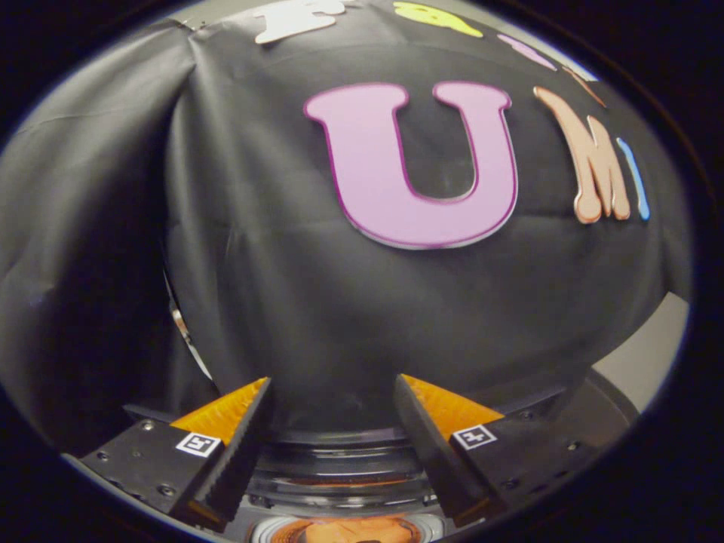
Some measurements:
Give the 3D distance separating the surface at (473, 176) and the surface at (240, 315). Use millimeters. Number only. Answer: 412
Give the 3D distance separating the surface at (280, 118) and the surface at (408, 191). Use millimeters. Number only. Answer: 223
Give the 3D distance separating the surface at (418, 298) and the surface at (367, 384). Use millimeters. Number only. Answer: 177
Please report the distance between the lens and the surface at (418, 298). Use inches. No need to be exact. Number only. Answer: 14
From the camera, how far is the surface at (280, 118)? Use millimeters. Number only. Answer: 280
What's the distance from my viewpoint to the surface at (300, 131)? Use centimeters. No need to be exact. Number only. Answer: 29
